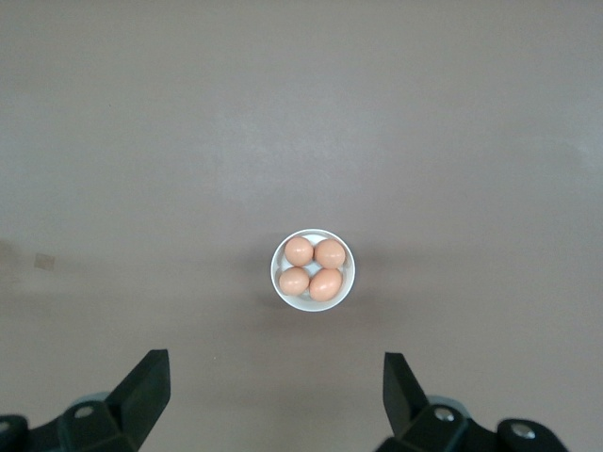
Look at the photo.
<question>I need to line up with the brown egg at (325,284). How far sideways in inches?</question>
<answer>right: 1.8 in</answer>
<question>What side-to-side motion aligns the claw with the bowl at (302,301) in inches?</question>
<answer>right: 0.5 in</answer>
<question>Tell me how much farther the gripper must advance to line up with the bowl at (302,301). I need it in inches.</question>
<answer>roughly 14.2 in</answer>
<question>Estimate how much forward motion is left before the fingertips come level with the brown egg at (325,284). I need it in inches.</question>
<answer>roughly 13.7 in</answer>
